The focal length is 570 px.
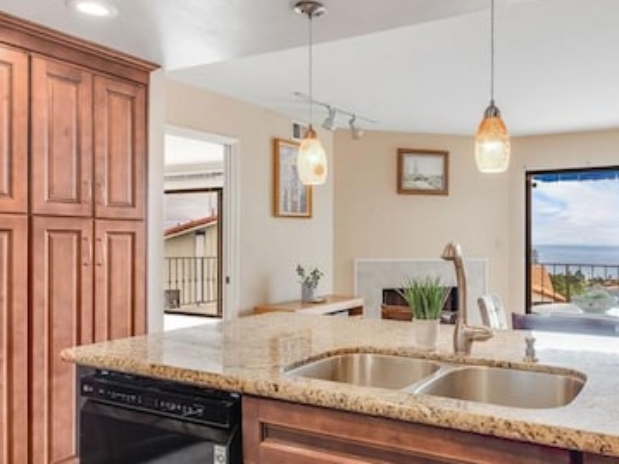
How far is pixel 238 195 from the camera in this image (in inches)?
183

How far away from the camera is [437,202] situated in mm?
6060

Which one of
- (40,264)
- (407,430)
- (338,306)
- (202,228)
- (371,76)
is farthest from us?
(202,228)

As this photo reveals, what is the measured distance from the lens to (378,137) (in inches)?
235

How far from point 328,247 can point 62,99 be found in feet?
10.3

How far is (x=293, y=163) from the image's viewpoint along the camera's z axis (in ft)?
17.2

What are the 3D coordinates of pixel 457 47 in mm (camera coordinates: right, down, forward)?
(881, -1080, 3375)

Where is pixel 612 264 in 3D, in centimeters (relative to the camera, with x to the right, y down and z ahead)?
(330, 35, 582)

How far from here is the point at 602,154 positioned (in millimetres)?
5589

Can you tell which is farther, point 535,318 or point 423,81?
point 423,81

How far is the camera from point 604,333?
272 cm

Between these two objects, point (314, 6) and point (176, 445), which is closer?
point (176, 445)

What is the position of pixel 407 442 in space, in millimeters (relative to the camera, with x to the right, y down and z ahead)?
(209, 449, 1172)

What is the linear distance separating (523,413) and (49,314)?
2.38 metres

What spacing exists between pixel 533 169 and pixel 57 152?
15.5ft

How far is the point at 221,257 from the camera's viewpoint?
15.5ft

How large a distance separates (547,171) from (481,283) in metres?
1.40

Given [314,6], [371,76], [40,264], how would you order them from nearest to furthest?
[314,6] → [40,264] → [371,76]

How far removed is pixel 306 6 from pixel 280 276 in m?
2.96

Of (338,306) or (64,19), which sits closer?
(64,19)

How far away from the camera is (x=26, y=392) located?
9.00 ft

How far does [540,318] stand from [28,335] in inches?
99.2

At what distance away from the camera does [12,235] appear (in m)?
2.73
